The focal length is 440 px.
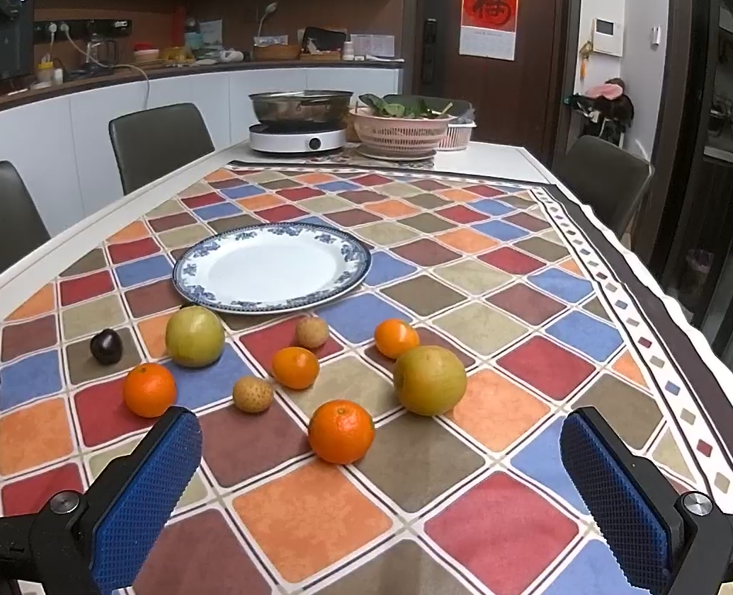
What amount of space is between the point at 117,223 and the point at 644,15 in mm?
2415

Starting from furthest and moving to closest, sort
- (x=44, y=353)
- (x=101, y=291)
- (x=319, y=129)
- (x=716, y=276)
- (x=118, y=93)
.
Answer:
1. (x=716, y=276)
2. (x=118, y=93)
3. (x=319, y=129)
4. (x=101, y=291)
5. (x=44, y=353)

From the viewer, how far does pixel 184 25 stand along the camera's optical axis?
204.7cm

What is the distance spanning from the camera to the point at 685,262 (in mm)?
1781

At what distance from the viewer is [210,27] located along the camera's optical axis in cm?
209.7

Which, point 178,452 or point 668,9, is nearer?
point 178,452

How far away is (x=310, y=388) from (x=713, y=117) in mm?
2578

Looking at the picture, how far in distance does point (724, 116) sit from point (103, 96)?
3.015 m

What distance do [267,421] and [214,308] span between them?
0.459 feet

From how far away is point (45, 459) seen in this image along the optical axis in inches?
8.93

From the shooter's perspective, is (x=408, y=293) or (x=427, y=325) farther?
(x=408, y=293)

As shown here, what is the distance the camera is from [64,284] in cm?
43.6

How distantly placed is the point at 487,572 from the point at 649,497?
0.163 meters

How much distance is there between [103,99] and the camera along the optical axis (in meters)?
1.144

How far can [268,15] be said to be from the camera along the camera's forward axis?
2039 millimetres

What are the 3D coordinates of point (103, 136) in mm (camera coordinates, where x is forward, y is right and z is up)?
(1191, -880, 524)

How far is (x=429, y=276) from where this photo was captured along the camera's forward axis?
47.3 cm

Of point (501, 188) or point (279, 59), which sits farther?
point (279, 59)

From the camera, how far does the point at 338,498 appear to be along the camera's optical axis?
0.232 m

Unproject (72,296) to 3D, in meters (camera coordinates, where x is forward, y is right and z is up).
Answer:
(0.414, -0.333, -0.002)

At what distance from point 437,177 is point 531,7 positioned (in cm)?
200.8

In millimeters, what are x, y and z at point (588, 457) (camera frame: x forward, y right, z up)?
(90, 53, -39)

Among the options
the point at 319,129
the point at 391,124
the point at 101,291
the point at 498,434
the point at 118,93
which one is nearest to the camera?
the point at 498,434
